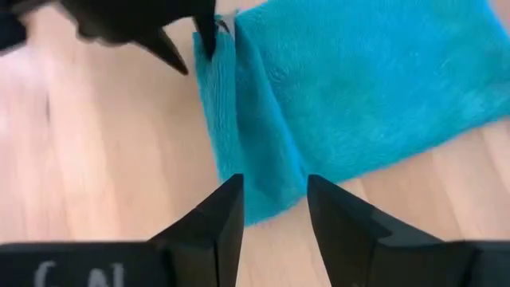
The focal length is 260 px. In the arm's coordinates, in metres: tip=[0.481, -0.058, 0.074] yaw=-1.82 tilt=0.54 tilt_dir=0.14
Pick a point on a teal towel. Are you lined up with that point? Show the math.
Teal towel: pixel (349, 80)
Where the gripper would land: (295, 185)
Error right in the image ≈ 0.039 m
Error up in the image ≈ 0.074 m
Image right, in the arm's axes = (cos(yaw), sin(yaw)) = (cos(-1.82), sin(-1.82)) = (-0.247, -0.969)
Image up, in the arm's axes = (-sin(yaw), cos(yaw)) = (0.969, -0.247)
Move = error right × image right + error up × image up = 0.039 × (-0.247, -0.969) + 0.074 × (0.969, -0.247) = (0.062, -0.056) m
New position = tip + move = (0.481, -0.058) + (0.062, -0.056) = (0.543, -0.114) m
Length of the move = √(0.062² + (-0.056)²) = 0.084 m
Lined up (within 0.02 m)? 0.084 ≥ 0.02, so no
